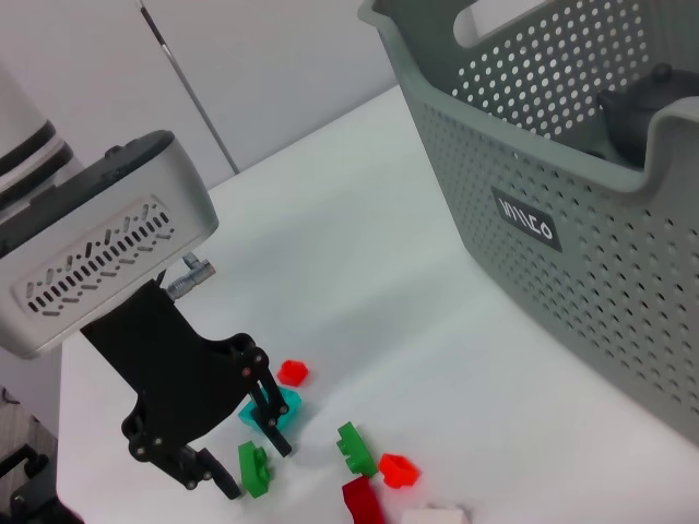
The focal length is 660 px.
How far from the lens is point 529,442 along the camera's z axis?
13.64 inches

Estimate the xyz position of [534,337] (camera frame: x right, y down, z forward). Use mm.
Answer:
(108, 44, 402)

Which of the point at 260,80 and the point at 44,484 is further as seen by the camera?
the point at 44,484

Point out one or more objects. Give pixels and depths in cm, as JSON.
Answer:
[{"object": "small green block", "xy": [255, 467], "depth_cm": 39.4}]

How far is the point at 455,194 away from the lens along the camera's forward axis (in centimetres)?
42.4

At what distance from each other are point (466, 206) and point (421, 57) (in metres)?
0.113

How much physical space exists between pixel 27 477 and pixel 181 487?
1.577 meters

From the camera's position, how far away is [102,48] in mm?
706

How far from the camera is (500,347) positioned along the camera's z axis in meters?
0.407

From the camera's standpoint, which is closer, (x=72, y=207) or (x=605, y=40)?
(x=72, y=207)

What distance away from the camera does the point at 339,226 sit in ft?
1.994

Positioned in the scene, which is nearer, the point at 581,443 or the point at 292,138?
the point at 581,443

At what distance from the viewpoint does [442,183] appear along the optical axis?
0.441 meters

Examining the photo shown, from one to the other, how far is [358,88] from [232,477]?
1.832 ft

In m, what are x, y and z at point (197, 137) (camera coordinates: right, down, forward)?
(-0.187, -0.152, 0.781)

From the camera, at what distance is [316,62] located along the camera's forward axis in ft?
2.604

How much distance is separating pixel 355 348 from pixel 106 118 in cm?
44.6

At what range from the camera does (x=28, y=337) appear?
0.261 meters
